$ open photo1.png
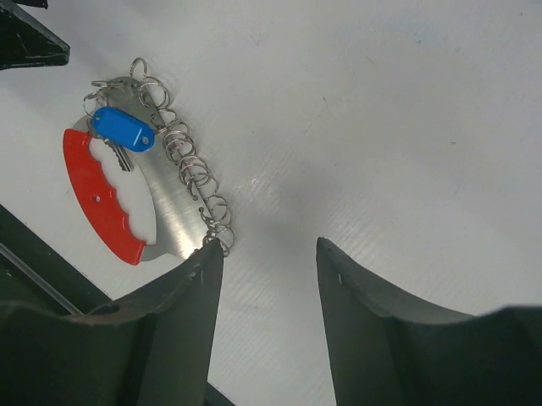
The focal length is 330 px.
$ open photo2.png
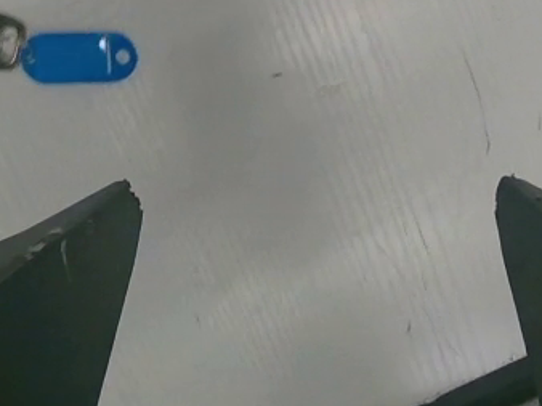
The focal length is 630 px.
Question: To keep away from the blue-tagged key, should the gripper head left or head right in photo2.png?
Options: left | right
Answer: right

